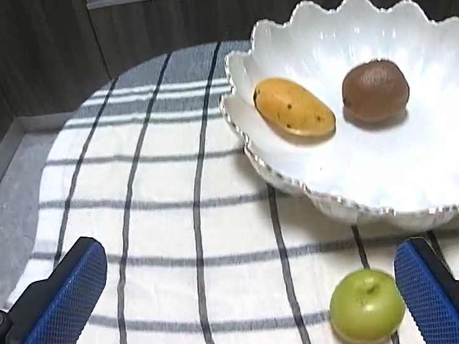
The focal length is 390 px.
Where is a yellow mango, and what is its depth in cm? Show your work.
Pixel: (294, 111)
Edge pixels: (257, 83), (327, 139)
Apparent span = √((327 − 257)² + (139 − 83)²) = 90 px
Actual span ≈ 7.9 cm
Distance from the camera = focal length × actual span ÷ apparent span = 390 × 7.9 ÷ 90 = 34.2 cm
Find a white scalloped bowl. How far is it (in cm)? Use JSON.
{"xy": [444, 161], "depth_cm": 31.5}
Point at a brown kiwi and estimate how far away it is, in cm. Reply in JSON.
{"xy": [376, 92], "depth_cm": 32.8}
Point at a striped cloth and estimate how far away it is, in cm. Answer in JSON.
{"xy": [193, 211], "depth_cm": 31.0}
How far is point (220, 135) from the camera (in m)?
0.37
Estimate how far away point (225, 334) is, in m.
0.23
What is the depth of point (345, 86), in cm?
34.3
